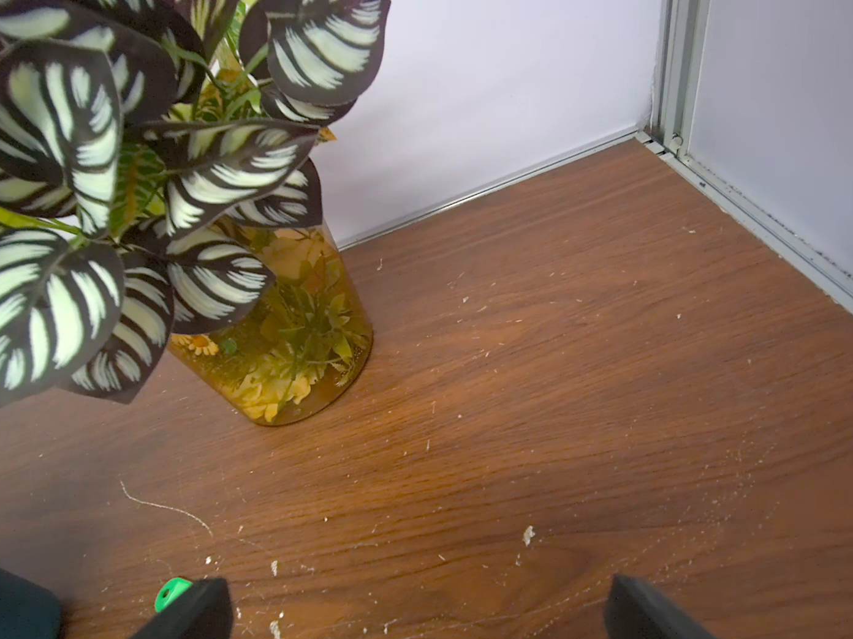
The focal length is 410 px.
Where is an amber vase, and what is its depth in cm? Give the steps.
Location: (287, 358)
Opposite edges: (236, 407), (332, 240)
Size in the image = √((332 − 236)² + (407 − 240)²) = 193 px
Actual size ≈ 15.1 cm
Depth = focal length × actual size ÷ size in the image = 410 × 15.1 ÷ 193 = 32.1 cm
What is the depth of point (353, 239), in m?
0.523
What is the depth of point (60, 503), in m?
0.408
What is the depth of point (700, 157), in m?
0.446
